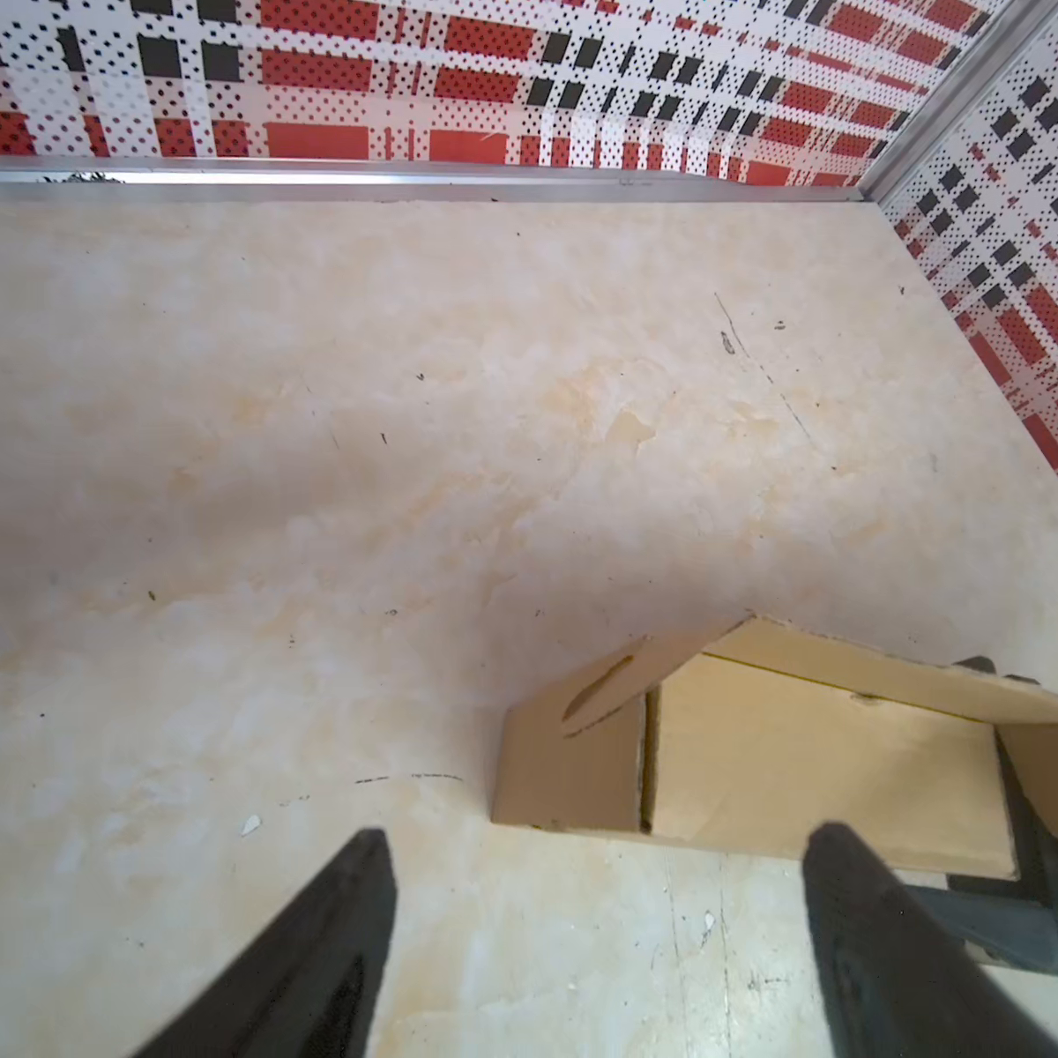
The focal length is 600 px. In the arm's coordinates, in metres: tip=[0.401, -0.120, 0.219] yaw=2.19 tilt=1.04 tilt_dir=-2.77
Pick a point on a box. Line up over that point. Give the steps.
Box: pixel (717, 740)
Spot straight below the gripper: (417, 885)
Error right in the image ~ 0.060 m
Error up in the image ~ 0.032 m
Image right, in the arm's axes = (cos(yaw), sin(yaw)) = (cos(2.19), sin(2.19)) = (-0.580, 0.814)
Image up, in the arm's axes = (-sin(yaw), cos(yaw)) = (-0.814, -0.580)
Move = error right * image right + error up * image up = 0.060 * (-0.580, 0.814) + 0.032 * (-0.814, -0.580) = (-0.061, 0.030) m
New position = tip + move = (0.401, -0.120) + (-0.061, 0.030) = (0.340, -0.090) m
Distance to move = sqrt((-0.061)**2 + 0.030**2) = 0.068 m
Lined up already (within 0.02 m)? 0.068 >= 0.02, so no
